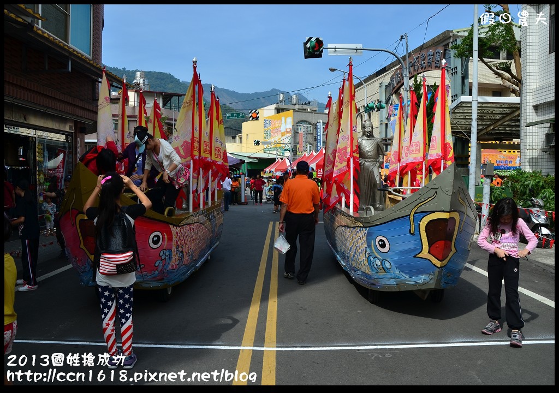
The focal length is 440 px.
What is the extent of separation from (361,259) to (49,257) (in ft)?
23.4

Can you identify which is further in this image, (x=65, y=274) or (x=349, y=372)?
(x=65, y=274)

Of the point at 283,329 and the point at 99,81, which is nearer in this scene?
the point at 283,329

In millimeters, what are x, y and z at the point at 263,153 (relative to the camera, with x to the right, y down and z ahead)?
(-2213, -6173, 62156)

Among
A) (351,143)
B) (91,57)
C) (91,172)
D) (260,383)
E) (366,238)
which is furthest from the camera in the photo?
(91,57)

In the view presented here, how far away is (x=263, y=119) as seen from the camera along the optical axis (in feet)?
228

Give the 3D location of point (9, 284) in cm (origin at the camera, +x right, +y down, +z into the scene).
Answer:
(-188, 61, 304)

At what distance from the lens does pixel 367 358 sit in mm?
4199

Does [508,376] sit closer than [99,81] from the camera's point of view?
Yes

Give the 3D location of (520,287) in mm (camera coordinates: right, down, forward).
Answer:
(3893, 1468, 7059)

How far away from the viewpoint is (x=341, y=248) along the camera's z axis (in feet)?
22.6

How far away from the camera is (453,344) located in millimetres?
4570

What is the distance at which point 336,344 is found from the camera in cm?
457

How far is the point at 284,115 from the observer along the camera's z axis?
2623 inches

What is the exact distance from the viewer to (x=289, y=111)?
66.0 meters

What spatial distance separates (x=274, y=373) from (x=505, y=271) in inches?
109

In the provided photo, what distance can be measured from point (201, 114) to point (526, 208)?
9388 millimetres

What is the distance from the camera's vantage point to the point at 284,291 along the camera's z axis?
265 inches

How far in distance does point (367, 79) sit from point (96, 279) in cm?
4447

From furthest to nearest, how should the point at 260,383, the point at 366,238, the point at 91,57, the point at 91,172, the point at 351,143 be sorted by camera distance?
the point at 91,57, the point at 351,143, the point at 366,238, the point at 91,172, the point at 260,383

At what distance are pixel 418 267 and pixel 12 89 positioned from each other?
10.3m

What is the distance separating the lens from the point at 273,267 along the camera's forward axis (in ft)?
27.6

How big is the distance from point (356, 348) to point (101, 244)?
2.69m
